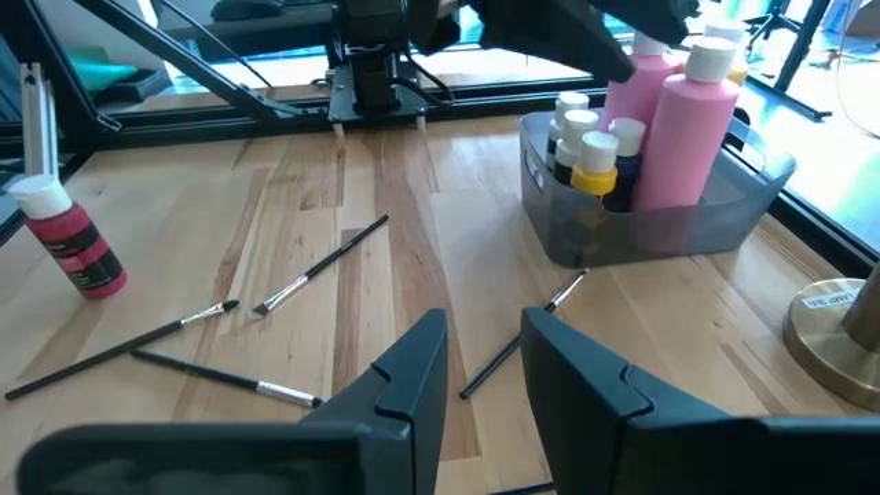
Where, right or left, would the small red bottle at (72, 237) be in a left-right mirrored copy of the picture? right
When adding a border on one side to centre the small red bottle at (72, 237), which side is left without a border, left or right? right
Which image direction, left or right, takes a centred tool toward the grey tray at (646, 220)? right
